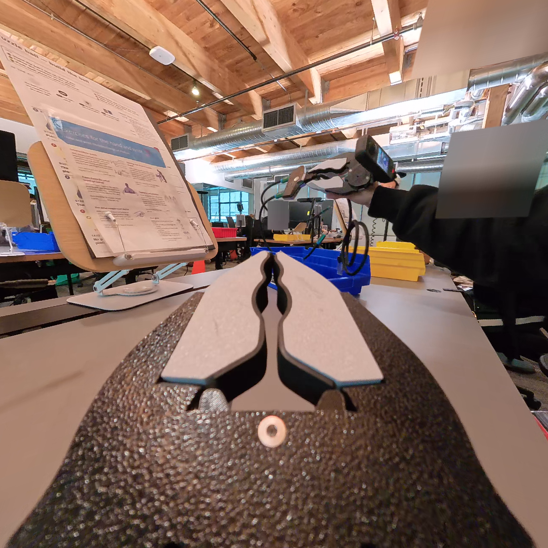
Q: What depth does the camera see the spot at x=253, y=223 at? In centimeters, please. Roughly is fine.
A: 440 cm.
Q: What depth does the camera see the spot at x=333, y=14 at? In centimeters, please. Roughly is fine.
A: 279 cm.
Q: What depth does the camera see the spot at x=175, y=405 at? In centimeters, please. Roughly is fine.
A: 6 cm.
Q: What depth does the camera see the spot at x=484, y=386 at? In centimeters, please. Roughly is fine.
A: 25 cm.
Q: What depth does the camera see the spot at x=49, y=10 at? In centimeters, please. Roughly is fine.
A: 283 cm.
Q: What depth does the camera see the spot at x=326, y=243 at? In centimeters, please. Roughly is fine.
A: 479 cm.
